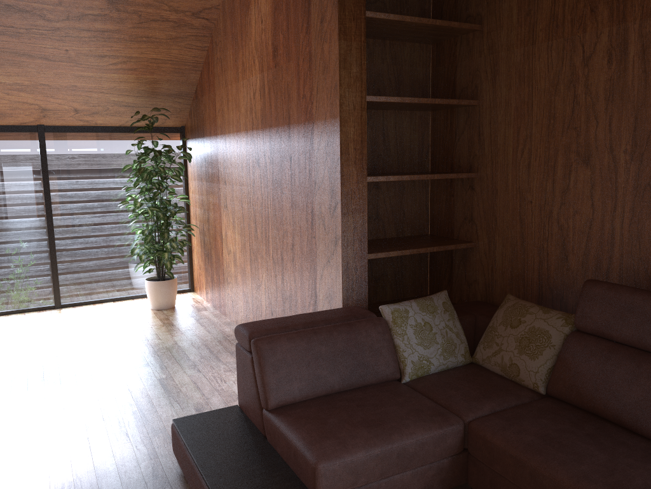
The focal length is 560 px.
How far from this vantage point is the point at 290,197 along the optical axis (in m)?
3.19

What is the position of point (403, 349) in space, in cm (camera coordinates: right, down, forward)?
(30, 44, 244)

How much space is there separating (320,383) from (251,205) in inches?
71.1

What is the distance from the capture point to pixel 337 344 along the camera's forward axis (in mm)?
2331

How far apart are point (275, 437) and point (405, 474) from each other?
1.60 ft

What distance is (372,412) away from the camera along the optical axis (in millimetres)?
2092

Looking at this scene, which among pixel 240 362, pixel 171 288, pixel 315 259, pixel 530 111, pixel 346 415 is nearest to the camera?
pixel 346 415

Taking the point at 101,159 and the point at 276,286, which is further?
the point at 101,159

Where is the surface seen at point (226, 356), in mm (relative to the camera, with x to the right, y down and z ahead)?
(-700, 702, 3631)

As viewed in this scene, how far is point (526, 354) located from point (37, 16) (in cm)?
359

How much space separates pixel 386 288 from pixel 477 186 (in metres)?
0.80

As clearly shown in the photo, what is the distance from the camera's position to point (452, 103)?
2.89m

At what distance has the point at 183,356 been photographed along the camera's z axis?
366 cm

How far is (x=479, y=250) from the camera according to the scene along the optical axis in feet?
10.1

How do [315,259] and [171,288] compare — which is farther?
[171,288]

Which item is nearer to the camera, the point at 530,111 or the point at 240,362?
the point at 240,362

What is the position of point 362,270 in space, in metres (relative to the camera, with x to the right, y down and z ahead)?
(0.14, 0.11, 2.77)

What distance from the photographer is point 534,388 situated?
226 centimetres

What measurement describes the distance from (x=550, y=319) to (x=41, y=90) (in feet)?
13.0

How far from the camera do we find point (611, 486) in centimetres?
162

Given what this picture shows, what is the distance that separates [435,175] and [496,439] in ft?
4.62

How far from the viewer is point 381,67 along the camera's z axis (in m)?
3.15

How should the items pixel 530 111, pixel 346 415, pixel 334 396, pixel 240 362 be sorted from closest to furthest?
pixel 346 415, pixel 334 396, pixel 240 362, pixel 530 111
